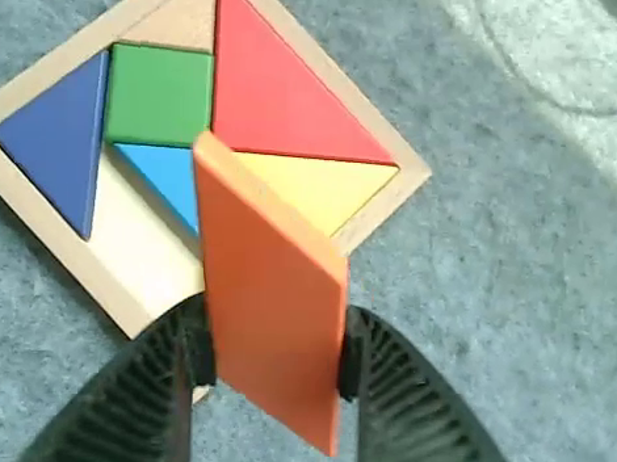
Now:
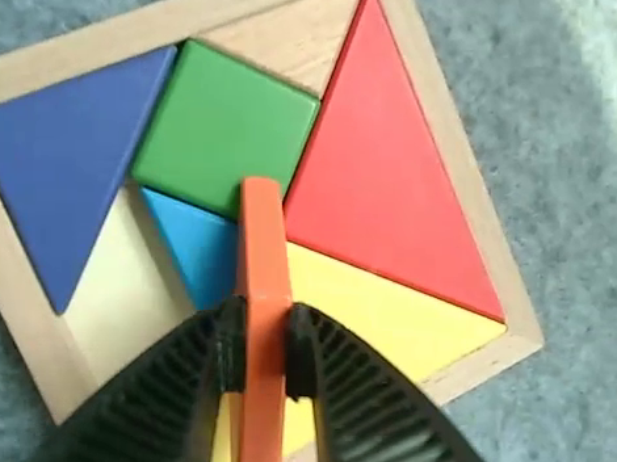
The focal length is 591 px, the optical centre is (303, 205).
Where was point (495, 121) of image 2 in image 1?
[341, 34]
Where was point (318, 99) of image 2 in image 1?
[210, 54]
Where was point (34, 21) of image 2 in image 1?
[13, 67]
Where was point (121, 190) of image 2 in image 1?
[102, 149]
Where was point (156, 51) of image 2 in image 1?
[95, 57]
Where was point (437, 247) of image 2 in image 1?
[328, 126]
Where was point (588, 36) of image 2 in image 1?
out of view
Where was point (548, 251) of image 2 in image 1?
[417, 111]
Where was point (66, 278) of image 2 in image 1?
[83, 214]
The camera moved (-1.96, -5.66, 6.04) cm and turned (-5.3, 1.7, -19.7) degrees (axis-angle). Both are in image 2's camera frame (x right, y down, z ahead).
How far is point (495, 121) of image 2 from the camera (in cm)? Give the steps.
In image 1: (341, 34)
Lens distortion: small
Without the rotation = (341, 34) rotated by (5.3, -1.7, 19.7) degrees = (391, -5)
Shift in y = -5 - 121 = -126 px
Pixels from centre = -5 - 205 = -210 px
Depth = (focal length * move down - pixels from centre * move ahead) / shift = (591 * (-5.66) - (-210) * 6.04) / (-126) = (-3345.06 - (-1268.4)) / (-126) = -2076.66 / (-126) = 16.5 cm
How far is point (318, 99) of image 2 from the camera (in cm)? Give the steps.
In image 1: (210, 54)
Lens distortion: small
Without the rotation = (210, 54) rotated by (5.3, -1.7, 19.7) degrees = (257, -32)
Shift in y = -32 - 99 = -131 px
Pixels from centre = -32 - 205 = -237 px
Depth = (focal length * move down - pixels from centre * move ahead) / shift = (591 * (-5.66) - (-237) * 6.04) / (-131) = (-3345.06 - (-1431.48)) / (-131) = -1913.58 / (-131) = 14.6 cm
